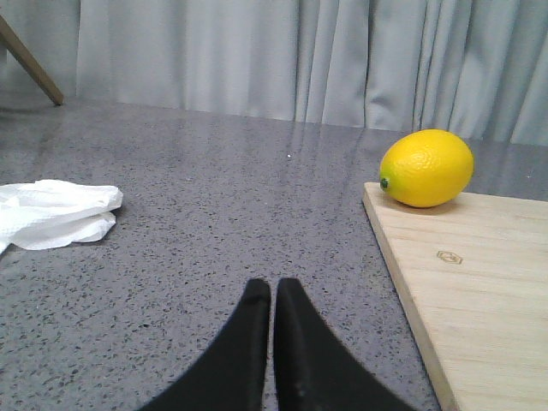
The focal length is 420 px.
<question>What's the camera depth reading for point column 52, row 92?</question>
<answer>Approximately 0.648 m</answer>
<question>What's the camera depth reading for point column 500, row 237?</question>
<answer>Approximately 0.343 m</answer>
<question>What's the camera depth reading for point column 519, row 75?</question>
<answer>Approximately 0.716 m</answer>
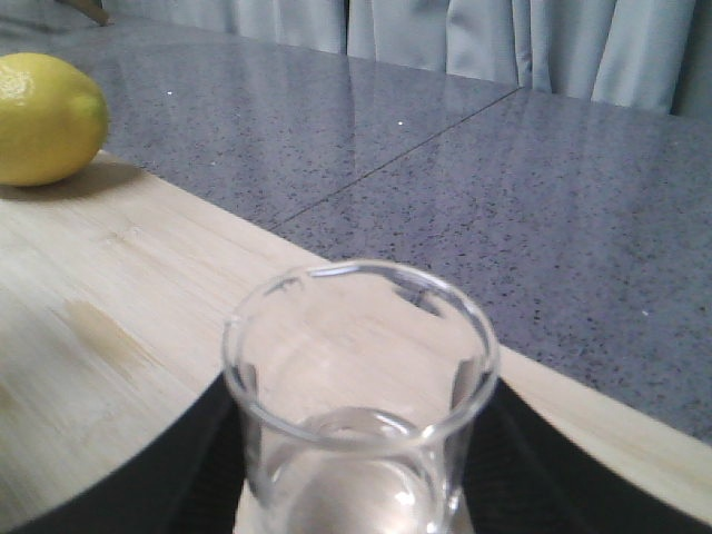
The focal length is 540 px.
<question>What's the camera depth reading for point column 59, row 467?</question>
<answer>Approximately 0.147 m</answer>
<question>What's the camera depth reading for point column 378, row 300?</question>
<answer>Approximately 0.106 m</answer>
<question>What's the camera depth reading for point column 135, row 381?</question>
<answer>Approximately 0.173 m</answer>
